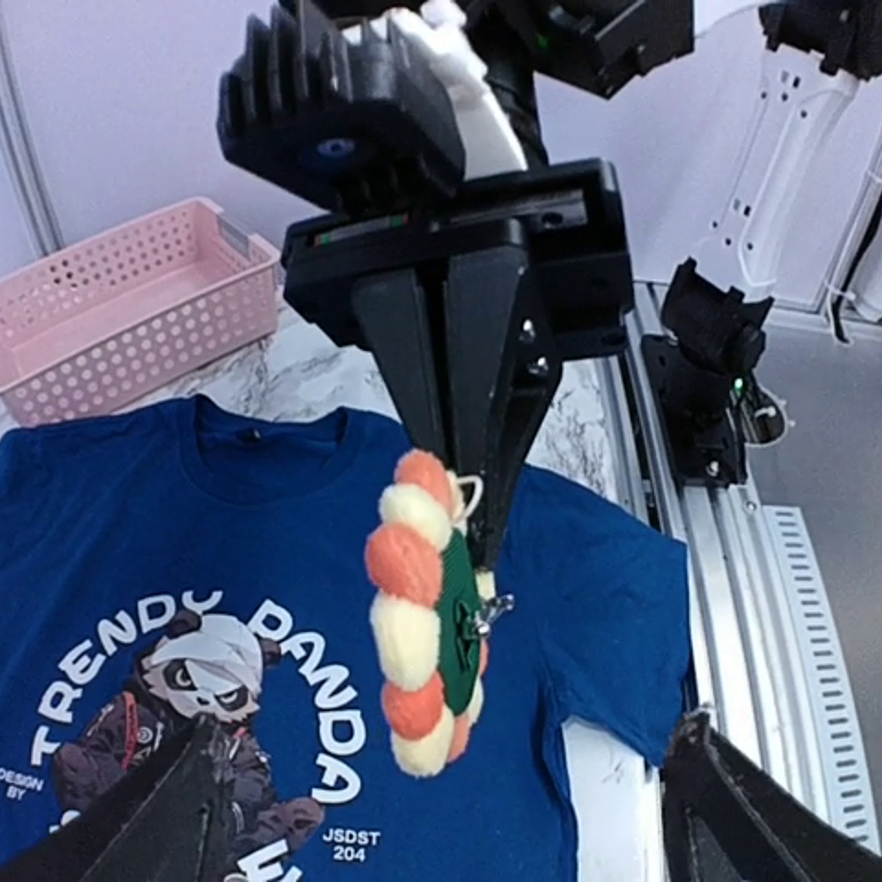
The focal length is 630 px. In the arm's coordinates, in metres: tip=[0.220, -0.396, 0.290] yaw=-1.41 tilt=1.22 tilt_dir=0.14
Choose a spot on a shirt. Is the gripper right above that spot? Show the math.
Shirt: at (142, 570)
Where the gripper would land: (427, 877)
Gap right in the picture ~ -0.208 m
Gap up in the picture ~ 0.190 m
Picture right, in the arm's axes = (cos(yaw), sin(yaw)) = (cos(-1.41), sin(-1.41)) = (0.160, -0.987)
Picture up, in the arm's axes = (-sin(yaw), cos(yaw)) = (0.987, 0.160)
Move = gap right * picture right + gap up * picture up = -0.208 * (0.160, -0.987) + 0.190 * (0.987, 0.160) = (0.154, 0.236) m
Target = tip + move = (0.220, -0.396) + (0.154, 0.236) = (0.374, -0.160) m
Length of the move = sqrt(0.154**2 + 0.236**2) = 0.282 m
Lined up (within 0.02 m)? 0.282 >= 0.02, so no
